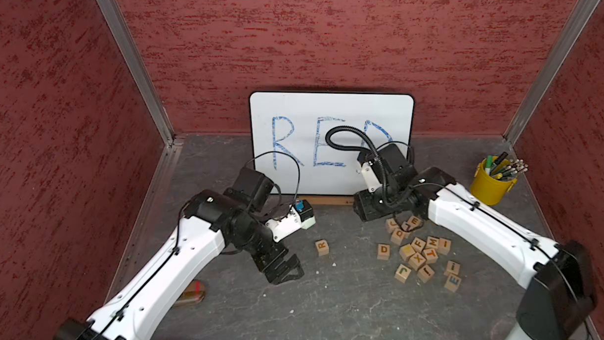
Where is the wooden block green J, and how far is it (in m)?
(403, 271), 0.901 m
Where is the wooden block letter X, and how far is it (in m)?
(416, 261), 0.915 m
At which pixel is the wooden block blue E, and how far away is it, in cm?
(452, 282), 88.6 cm
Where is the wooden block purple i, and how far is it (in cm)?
(426, 272), 90.1 cm
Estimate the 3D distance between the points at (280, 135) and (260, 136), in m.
0.052
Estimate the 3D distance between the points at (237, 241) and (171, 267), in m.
0.162
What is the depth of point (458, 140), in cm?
123.7
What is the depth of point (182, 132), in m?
1.264
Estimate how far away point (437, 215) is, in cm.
57.6
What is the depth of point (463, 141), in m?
1.235
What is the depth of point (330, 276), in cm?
91.6
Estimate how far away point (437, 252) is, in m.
0.938
